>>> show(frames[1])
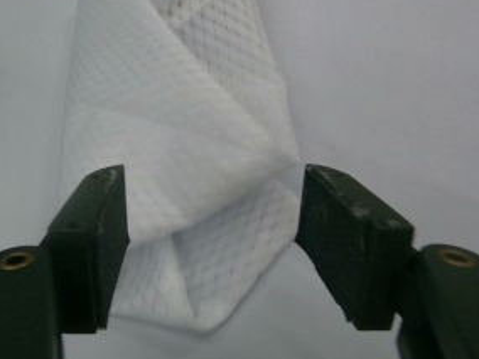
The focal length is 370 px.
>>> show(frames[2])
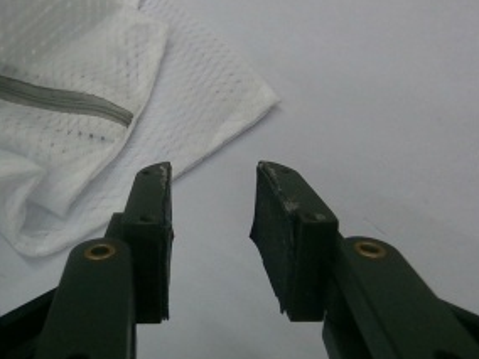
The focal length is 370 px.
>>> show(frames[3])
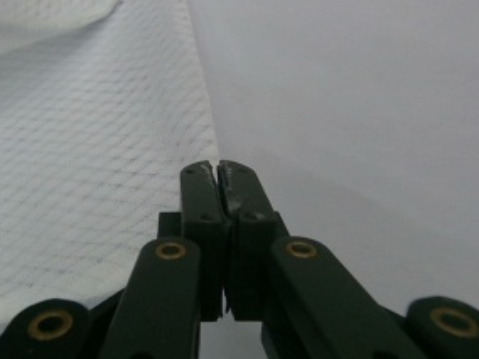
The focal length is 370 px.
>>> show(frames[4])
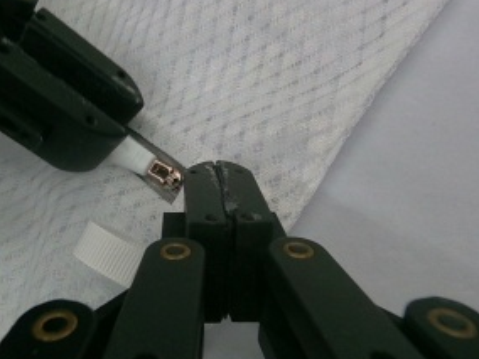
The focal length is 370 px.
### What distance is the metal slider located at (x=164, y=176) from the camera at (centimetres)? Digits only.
11.8

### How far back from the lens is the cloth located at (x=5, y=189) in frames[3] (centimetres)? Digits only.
14.5

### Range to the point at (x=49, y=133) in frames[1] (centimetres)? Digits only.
21.9

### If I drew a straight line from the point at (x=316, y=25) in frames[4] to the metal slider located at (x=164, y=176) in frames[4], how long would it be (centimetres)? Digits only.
7.7

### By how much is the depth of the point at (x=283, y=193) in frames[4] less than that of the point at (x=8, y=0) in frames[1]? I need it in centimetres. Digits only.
18.6

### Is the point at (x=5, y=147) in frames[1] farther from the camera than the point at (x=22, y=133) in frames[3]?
yes

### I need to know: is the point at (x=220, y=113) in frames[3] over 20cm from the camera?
no

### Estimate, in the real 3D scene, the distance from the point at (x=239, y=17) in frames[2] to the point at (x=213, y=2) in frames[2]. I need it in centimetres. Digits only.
2.6

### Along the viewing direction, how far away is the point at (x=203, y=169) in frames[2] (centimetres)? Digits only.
18.4

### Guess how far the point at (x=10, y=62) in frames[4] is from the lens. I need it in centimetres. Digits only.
8.8

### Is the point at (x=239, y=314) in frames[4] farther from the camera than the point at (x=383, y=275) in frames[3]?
no

